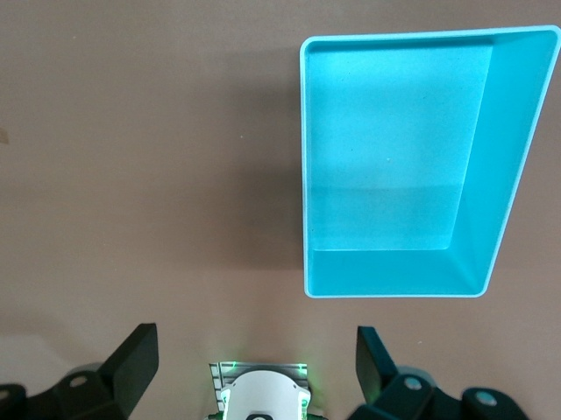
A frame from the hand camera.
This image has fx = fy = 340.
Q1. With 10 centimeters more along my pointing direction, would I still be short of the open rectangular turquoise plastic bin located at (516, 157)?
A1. Yes.

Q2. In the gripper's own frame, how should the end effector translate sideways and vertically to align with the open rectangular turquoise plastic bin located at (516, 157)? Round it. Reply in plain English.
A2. To line the gripper up with the open rectangular turquoise plastic bin located at (516, 157) in its own frame, it should move 0.27 meters to the right and 0.09 meters up.

